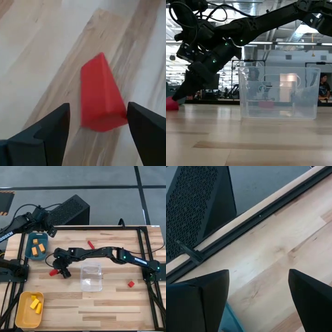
The estimated depth of the dark frame rail at (248, 226) from the camera is 34.4 centimeters.
Measured sideways from the fingers, the position of the dark frame rail at (248, 226) is 0.3 centimeters to the left.
